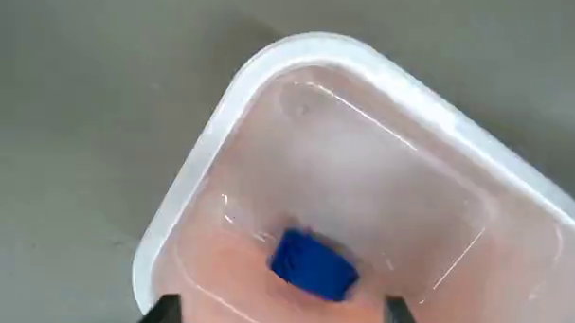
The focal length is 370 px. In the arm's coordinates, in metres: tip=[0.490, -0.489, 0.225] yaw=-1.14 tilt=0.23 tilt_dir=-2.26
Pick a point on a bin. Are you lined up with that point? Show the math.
Bin: pixel (323, 140)
Spot straight below the gripper: (277, 163)
Gap right in the picture ≈ 0.046 m
Gap up in the picture ≈ 0.021 m
Picture right, in the arm's axes = (cos(yaw), sin(yaw)) = (cos(-1.14), sin(-1.14)) = (0.418, -0.909)
Picture up, in the arm's axes = (-sin(yaw), cos(yaw)) = (0.909, 0.418)
Move = gap right · picture right + gap up · picture up = 0.046 · (0.418, -0.909) + 0.021 · (0.909, 0.418) = (0.038, -0.033) m
Goal = tip + move = (0.490, -0.489) + (0.038, -0.033) = (0.528, -0.522) m
Length of the move = √(0.038² + (-0.033)²) = 0.050 m
Lined up (within 0.02 m)? 0.050 ≥ 0.02, so no
